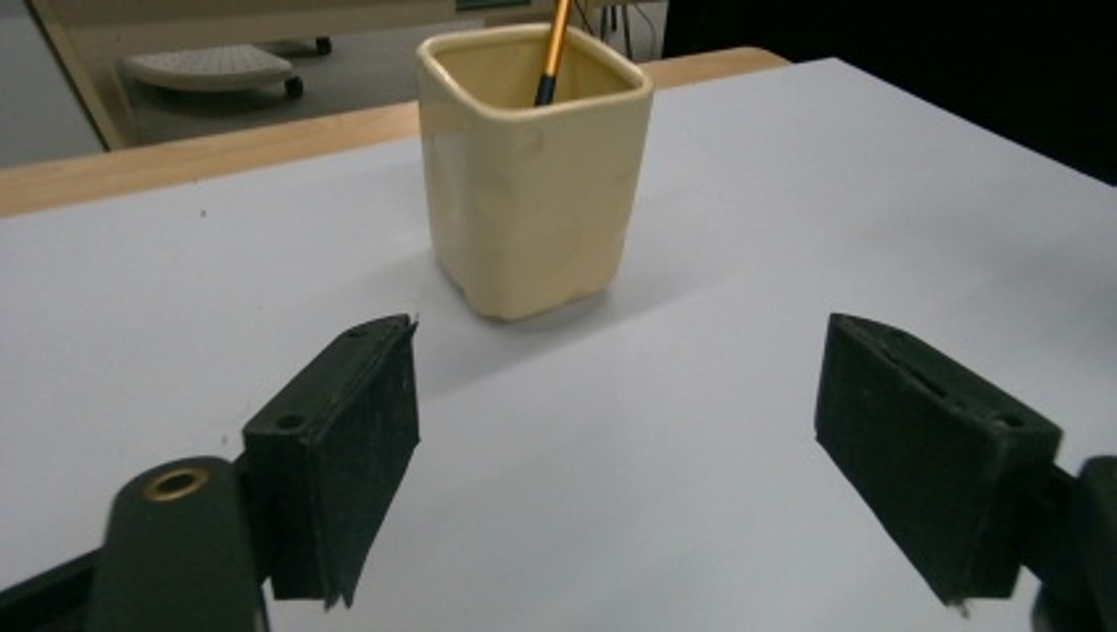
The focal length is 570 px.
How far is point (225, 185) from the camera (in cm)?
34.1
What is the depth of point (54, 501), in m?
0.201
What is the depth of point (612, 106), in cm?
21.5
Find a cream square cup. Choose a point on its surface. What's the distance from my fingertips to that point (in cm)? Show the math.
Where the fingertips would meet: at (607, 354), depth ≈ 11.4 cm
Cream square cup: at (528, 167), depth ≈ 21.4 cm
Ahead = object depth − fingertip depth = 21.4 − 11.4 = 10.0 cm
Right of the fingertips ≈ -2.1 cm
Down from the fingertips ≈ -6.3 cm
Straight-line distance = √(ahead² + right² + down²) = √(10.0² + (-2.1)² + (-6.3)²) = 12.0 cm
